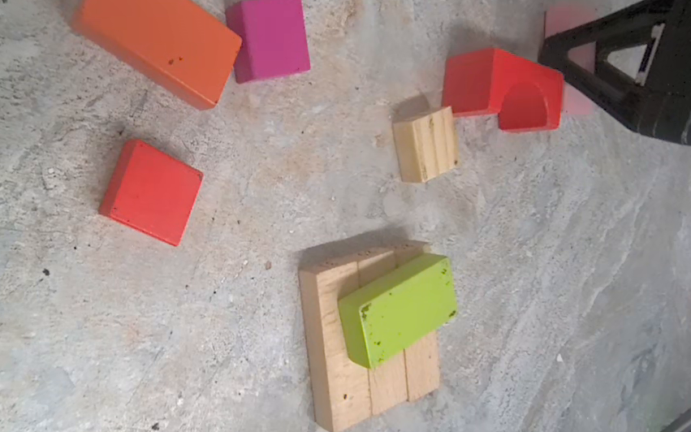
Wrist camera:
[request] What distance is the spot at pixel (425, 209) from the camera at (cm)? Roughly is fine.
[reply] 32 centimeters.
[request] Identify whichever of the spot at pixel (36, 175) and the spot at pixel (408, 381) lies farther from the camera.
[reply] The spot at pixel (408, 381).
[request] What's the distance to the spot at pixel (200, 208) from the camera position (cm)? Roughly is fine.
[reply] 22 centimeters.
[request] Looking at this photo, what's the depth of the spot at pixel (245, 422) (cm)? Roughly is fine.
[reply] 25 centimeters.
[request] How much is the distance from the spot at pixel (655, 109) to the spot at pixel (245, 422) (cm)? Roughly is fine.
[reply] 24 centimeters.
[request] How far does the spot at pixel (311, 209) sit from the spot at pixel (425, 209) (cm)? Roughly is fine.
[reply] 8 centimeters.
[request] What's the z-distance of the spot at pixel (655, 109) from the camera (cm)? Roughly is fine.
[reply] 29 centimeters.
